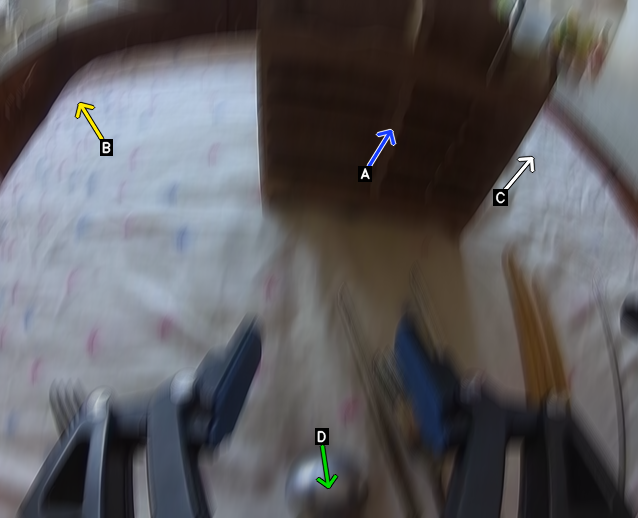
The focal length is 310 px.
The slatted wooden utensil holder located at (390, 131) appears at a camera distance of 14.5 centimetres.
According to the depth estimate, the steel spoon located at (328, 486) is 10.8 centimetres from the camera.
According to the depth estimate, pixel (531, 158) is 29.2 centimetres from the camera.
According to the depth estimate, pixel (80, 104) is 26.6 centimetres from the camera.
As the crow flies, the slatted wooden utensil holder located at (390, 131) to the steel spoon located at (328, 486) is 17.1 centimetres.
